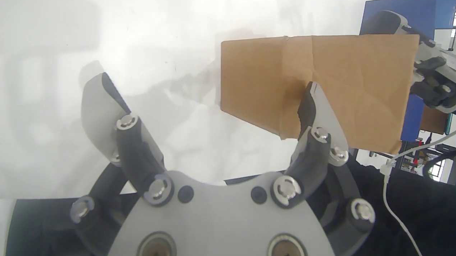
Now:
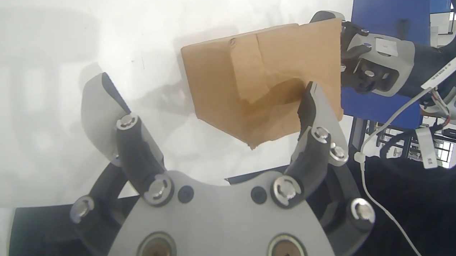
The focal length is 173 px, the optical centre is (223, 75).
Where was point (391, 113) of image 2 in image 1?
hidden
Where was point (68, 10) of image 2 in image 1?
[113, 11]
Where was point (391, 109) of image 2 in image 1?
hidden
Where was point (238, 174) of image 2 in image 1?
[247, 174]
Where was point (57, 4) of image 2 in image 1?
[104, 4]
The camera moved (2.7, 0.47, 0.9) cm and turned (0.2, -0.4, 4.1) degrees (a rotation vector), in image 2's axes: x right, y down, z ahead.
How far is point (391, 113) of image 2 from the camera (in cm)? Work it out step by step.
Same point in image 1: hidden, so can't triangulate
Depth ≈ 40.3 cm
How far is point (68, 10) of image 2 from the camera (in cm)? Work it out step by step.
Same point in image 1: (113, 11)
Lens distortion: too large to triangulate
Depth ≈ 11.7 cm
